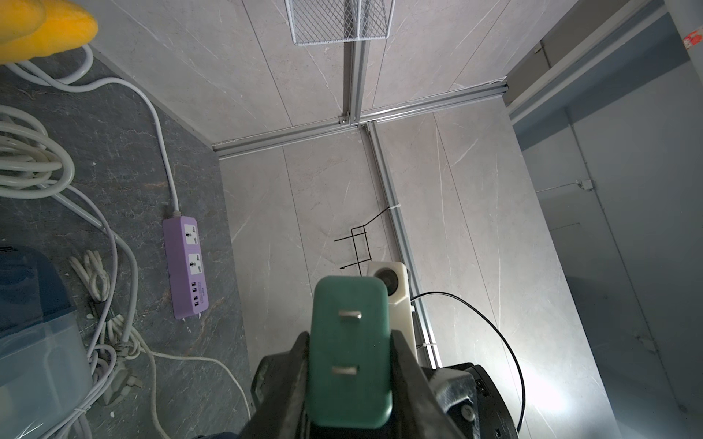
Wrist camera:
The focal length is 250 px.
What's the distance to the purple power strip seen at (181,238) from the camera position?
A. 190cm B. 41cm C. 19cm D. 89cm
B.
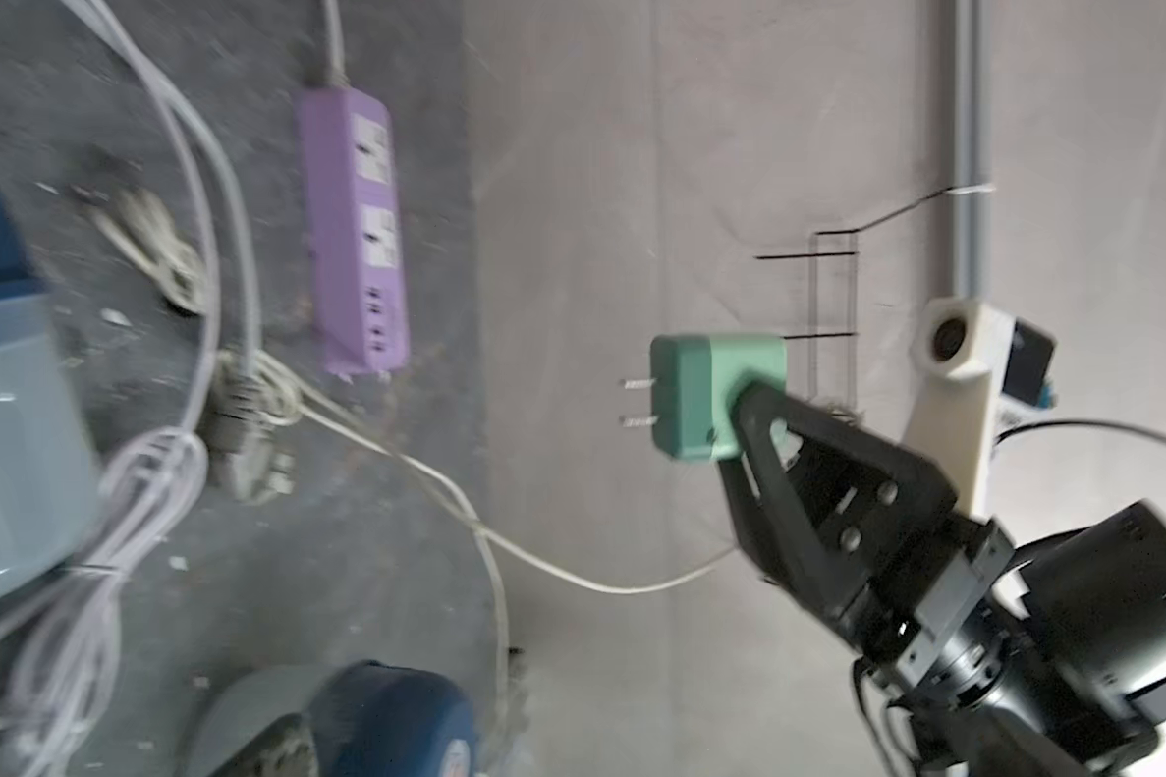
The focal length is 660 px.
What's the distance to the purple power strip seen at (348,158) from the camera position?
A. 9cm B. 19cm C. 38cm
C.
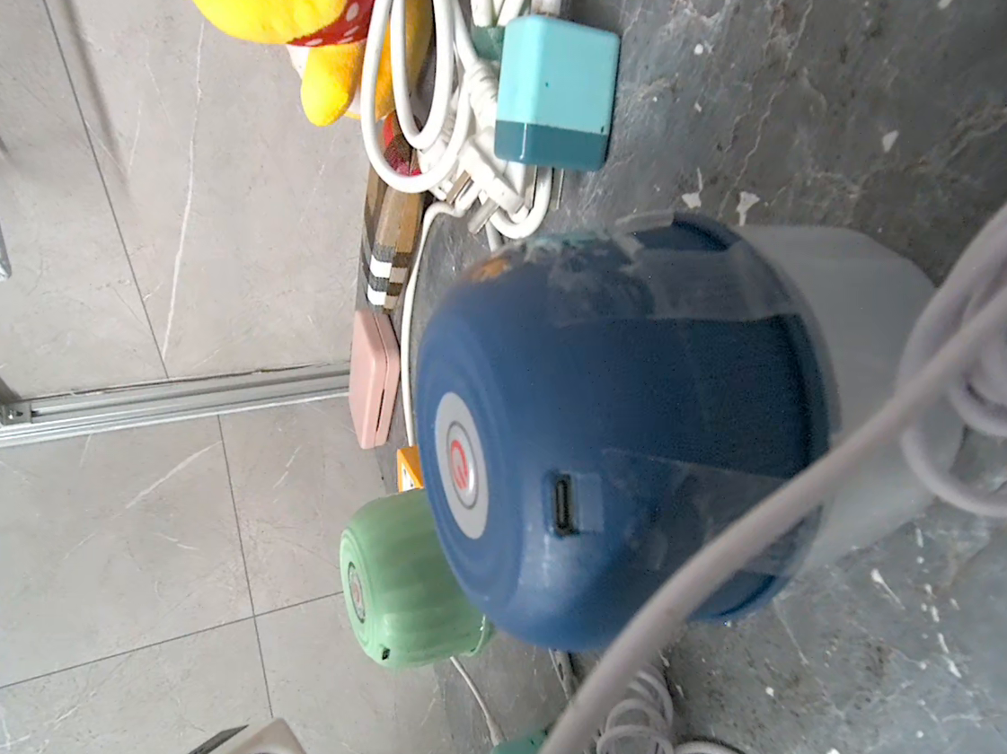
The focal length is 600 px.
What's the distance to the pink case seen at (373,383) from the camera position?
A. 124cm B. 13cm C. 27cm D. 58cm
D.
